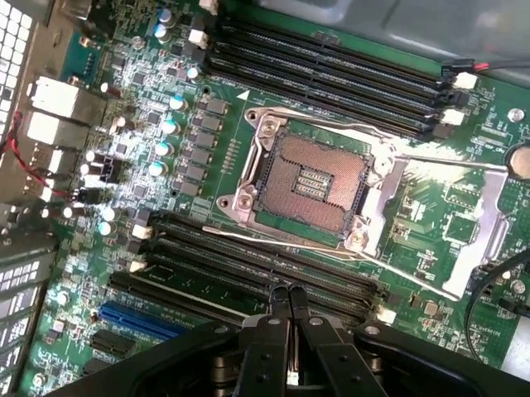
[request] How far away does the square processor socket sit from the point where this was shot?
a: 2 inches
b: 16 inches
c: 4 inches
d: 8 inches
[reply] d: 8 inches
[request] the square processor socket, width
a: 4 inches
b: 2 inches
c: 11 inches
d: 7 inches
[reply] b: 2 inches
